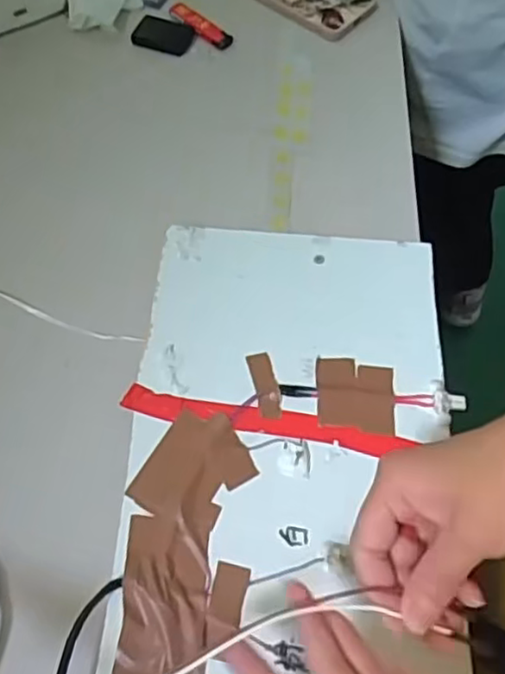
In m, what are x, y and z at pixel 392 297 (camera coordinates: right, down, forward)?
(0.105, -0.031, 0.495)

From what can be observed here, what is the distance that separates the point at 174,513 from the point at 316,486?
9.1cm

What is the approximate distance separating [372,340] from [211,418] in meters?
0.130

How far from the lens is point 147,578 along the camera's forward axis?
1.322ft

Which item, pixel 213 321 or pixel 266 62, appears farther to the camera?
pixel 266 62

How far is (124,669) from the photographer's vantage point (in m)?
0.384

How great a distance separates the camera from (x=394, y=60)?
25.34 inches

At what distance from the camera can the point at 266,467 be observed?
1.430ft

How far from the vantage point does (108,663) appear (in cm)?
38.9

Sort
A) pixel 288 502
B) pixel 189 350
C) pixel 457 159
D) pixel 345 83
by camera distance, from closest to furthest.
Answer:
pixel 288 502, pixel 189 350, pixel 345 83, pixel 457 159

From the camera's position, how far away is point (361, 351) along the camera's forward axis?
1.559 ft

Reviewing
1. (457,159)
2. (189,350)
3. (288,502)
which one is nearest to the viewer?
(288,502)

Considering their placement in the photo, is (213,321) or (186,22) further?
(186,22)

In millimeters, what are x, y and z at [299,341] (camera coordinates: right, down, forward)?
(34, 2, 477)

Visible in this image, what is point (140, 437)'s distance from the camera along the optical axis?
44.4 centimetres

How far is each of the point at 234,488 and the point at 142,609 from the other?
0.284 feet

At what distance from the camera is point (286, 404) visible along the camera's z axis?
0.454m

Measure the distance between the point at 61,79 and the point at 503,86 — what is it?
1.521 ft

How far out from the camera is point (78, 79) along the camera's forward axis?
614 millimetres

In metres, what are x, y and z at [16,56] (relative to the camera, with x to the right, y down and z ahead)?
(-0.232, -0.276, 0.613)

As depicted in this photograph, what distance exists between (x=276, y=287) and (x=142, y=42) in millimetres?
319
